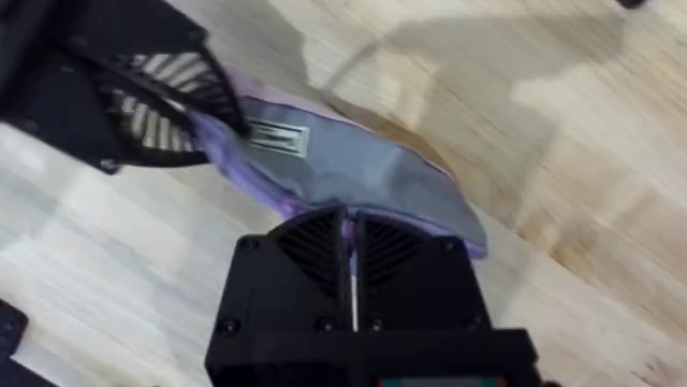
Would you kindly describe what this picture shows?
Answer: Black ribbed gripper fingers are at a soft grey-blue item with purple edging and a small pale label, above a light wooden surface.
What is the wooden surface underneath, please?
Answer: The wooden surface is under a soft, fabric-like item and the black gripper parts.
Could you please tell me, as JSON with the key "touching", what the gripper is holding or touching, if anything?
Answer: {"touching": "a grey-blue fabric-like item with purple edges"}
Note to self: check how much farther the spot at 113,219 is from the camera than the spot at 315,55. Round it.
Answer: 7 cm
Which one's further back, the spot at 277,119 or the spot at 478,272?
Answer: The spot at 478,272
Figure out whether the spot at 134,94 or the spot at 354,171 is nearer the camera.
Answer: The spot at 134,94
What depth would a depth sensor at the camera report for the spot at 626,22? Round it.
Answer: 28 cm
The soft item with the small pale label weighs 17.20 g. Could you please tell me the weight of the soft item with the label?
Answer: The soft item with the label weighs 17.20 g.
